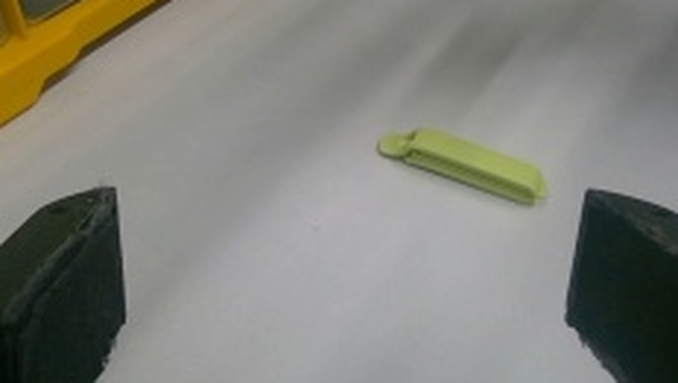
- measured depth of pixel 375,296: 0.221 m
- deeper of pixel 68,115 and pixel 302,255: pixel 68,115
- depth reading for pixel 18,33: 0.259 m
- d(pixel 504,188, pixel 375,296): 0.072 m
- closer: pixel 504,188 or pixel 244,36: pixel 504,188
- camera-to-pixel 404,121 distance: 0.282 m
